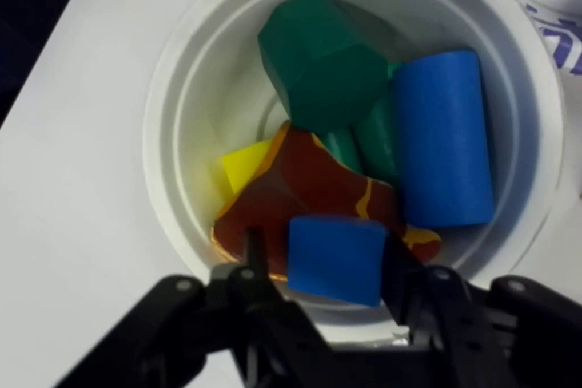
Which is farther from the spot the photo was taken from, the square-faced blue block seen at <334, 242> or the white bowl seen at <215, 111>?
The white bowl.
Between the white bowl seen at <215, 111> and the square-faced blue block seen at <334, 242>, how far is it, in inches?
3.3 in.
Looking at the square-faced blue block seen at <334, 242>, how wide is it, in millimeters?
34 mm.
